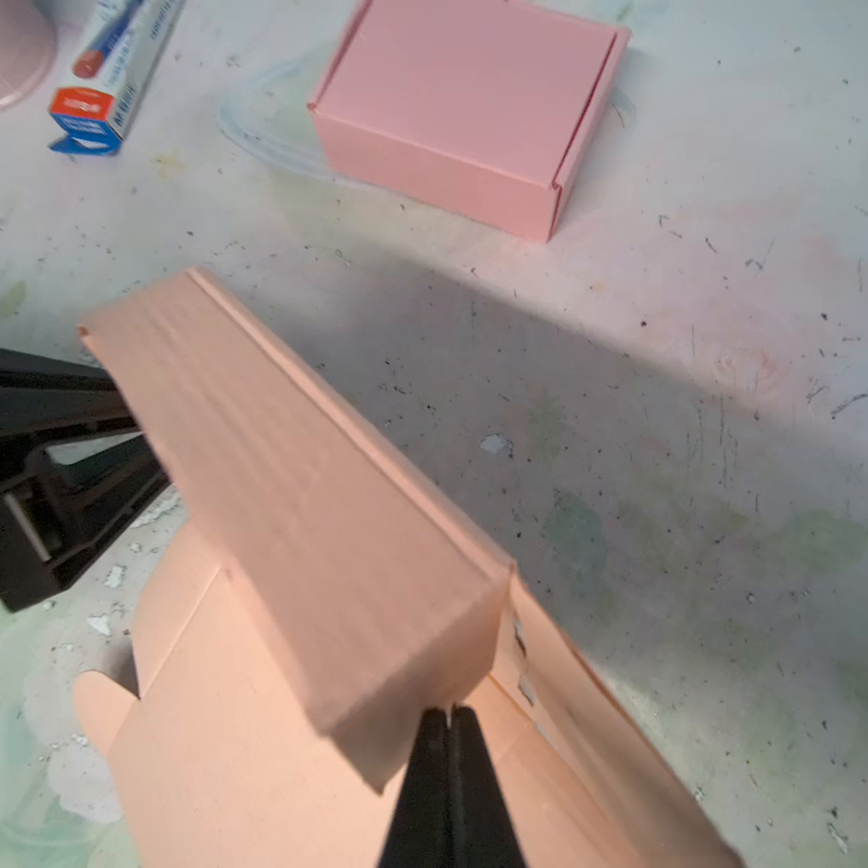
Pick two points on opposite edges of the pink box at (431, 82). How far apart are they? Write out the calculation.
Real span ≈ 15.5 cm
Endpoints: (336, 49), (589, 138)
Span in pixels = √((589 - 336)² + (138 - 49)²) = 268 px
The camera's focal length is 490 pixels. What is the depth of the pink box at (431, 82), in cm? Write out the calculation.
Distance from the camera = focal length · real span / span in pixels = 490 · 15.5 / 268 = 28.3 cm
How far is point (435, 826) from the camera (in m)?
0.066
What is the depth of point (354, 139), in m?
0.283
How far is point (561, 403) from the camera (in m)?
0.272
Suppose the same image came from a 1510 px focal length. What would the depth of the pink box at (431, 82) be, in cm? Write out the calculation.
Distance from the camera = focal length · real span / span in pixels = 1510 · 15.5 / 268 = 87.3 cm
